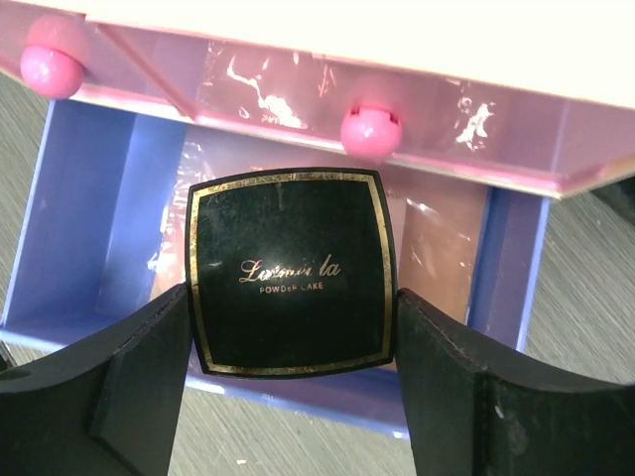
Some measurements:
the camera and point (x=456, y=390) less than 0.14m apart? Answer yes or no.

Yes.

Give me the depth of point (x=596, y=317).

Around 0.314m.

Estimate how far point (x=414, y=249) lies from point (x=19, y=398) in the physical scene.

Around 0.200m.

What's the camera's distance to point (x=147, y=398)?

Around 0.094m.

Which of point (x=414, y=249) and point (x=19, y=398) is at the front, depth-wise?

Point (x=19, y=398).

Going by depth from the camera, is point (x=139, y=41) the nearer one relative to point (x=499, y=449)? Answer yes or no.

No.

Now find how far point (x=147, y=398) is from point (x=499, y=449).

Around 0.072m.

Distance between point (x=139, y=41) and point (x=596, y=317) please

Around 0.338m.

